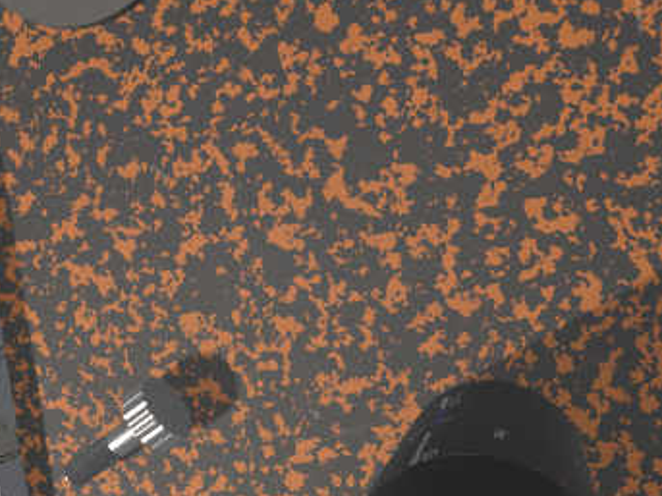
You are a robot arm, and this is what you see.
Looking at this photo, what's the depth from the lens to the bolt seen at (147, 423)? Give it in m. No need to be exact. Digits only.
0.25

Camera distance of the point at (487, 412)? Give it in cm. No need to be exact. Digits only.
20

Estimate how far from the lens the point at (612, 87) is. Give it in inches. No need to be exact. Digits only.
9

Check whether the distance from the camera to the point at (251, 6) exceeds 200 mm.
Yes

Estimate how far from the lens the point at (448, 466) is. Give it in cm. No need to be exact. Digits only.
15

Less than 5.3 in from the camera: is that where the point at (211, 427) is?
No

